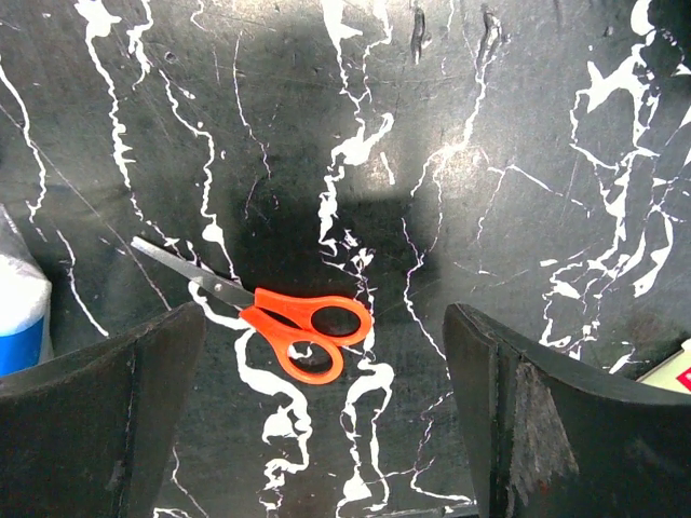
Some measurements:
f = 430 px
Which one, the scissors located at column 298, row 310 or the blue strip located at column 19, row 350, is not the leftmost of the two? the scissors
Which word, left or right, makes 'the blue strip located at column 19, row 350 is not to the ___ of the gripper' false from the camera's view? left
